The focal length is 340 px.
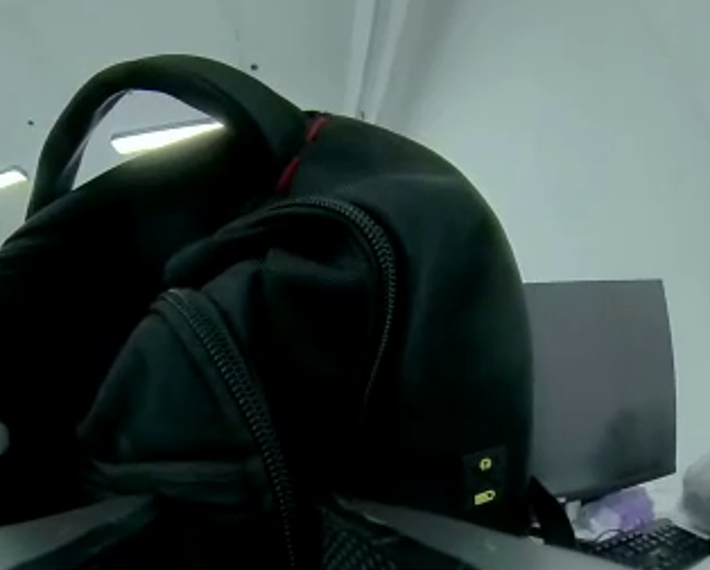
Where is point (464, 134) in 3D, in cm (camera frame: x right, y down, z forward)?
(55.8, -73.3, 170.8)

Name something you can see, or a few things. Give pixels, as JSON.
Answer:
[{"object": "backpack", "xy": [267, 288]}]

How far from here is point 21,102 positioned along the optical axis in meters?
1.729

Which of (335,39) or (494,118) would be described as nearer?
(494,118)

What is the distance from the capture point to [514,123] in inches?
52.83

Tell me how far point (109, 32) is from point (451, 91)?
2.079m

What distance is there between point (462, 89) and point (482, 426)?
1920mm

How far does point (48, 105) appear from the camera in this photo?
1.871 m

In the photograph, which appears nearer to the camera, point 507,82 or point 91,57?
point 507,82

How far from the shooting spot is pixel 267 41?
206.9 cm

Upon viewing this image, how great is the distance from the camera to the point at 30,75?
5.188ft

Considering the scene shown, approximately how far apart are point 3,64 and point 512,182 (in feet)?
10.310

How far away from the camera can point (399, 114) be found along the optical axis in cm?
245.3

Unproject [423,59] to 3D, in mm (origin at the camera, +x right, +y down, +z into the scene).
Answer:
(465, -1317, 1958)

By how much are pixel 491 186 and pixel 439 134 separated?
573 millimetres

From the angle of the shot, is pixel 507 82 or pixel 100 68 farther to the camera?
pixel 100 68

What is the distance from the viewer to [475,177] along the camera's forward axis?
65.75 inches

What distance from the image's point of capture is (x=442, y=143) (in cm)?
194.2
